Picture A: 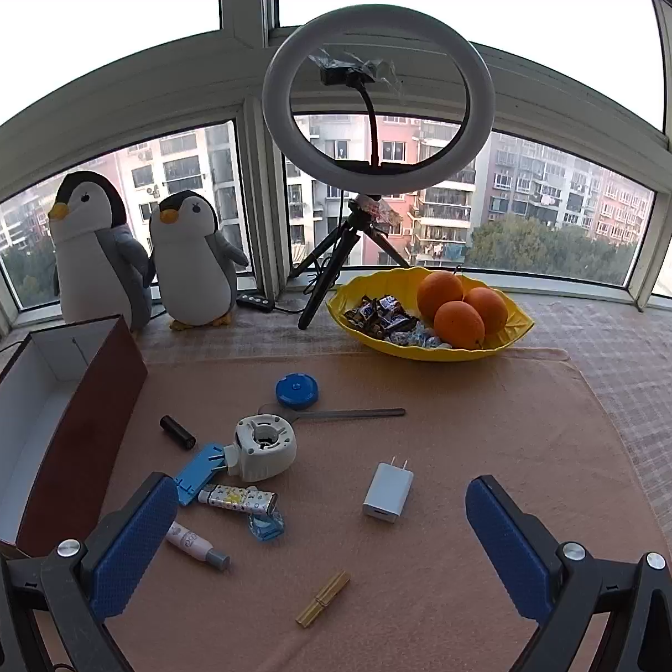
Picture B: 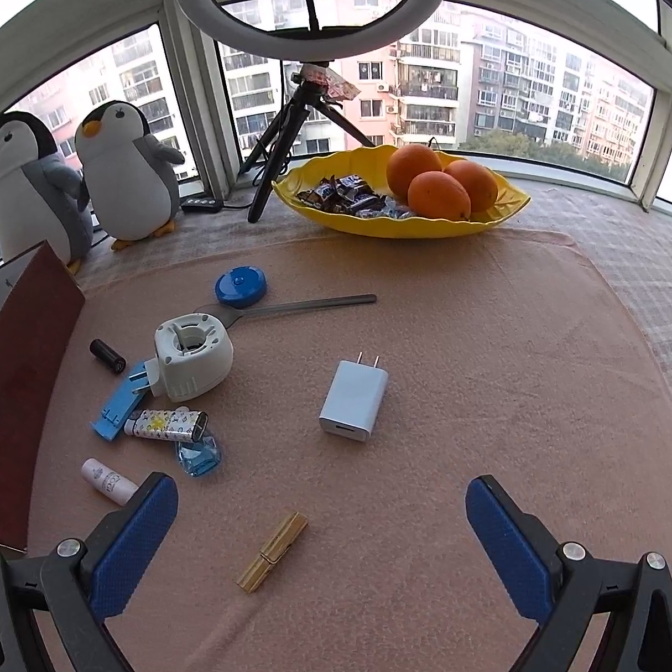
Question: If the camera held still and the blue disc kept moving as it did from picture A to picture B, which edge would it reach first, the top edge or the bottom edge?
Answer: the top edge

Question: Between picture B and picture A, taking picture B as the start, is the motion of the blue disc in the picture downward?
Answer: yes

